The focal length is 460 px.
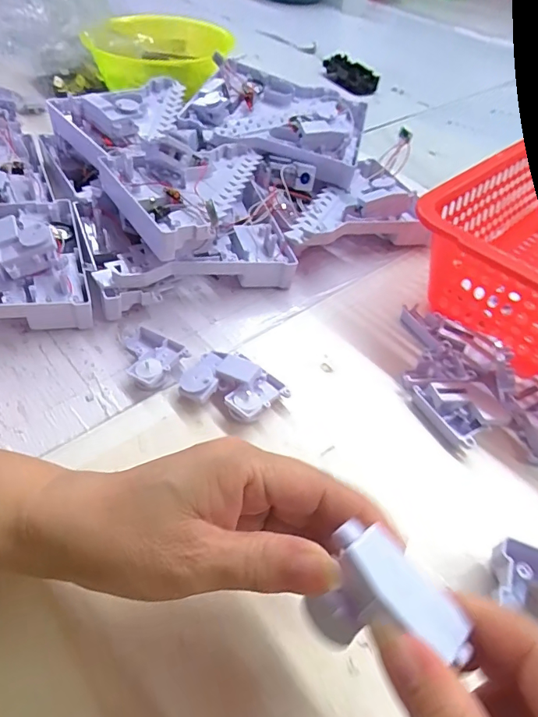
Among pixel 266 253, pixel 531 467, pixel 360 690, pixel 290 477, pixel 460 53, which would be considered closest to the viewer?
pixel 290 477

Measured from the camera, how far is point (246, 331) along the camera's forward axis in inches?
14.43

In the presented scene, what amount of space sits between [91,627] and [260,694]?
8.5 cm

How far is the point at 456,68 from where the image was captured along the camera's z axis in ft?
4.402

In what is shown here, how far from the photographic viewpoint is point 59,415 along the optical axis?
304mm

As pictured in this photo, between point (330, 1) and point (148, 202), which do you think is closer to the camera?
point (148, 202)

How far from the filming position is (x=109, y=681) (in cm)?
20.6

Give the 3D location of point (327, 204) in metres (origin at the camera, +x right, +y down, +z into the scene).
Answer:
(0.057, -0.152, 0.453)

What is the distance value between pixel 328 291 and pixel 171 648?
0.292m

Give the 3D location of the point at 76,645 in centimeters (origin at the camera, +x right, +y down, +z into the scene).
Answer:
(-9.0, 13.4, 21.4)

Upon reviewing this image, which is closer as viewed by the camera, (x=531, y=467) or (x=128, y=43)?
(x=531, y=467)

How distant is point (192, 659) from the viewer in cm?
21.3

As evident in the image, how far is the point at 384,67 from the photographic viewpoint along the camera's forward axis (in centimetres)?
123.0

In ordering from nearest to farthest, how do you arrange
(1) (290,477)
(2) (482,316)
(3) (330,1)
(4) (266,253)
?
(1) (290,477), (2) (482,316), (4) (266,253), (3) (330,1)

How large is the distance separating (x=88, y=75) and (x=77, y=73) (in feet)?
0.081

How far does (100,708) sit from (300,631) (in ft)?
0.311

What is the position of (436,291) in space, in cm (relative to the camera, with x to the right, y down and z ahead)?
(13.7, -5.5, 37.8)

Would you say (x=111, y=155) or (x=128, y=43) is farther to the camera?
(x=128, y=43)

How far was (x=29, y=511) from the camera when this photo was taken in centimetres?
17.5

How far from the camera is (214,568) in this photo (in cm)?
16.3

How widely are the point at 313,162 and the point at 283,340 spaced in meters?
0.209

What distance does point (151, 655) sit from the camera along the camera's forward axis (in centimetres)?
21.2

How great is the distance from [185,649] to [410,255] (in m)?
0.378
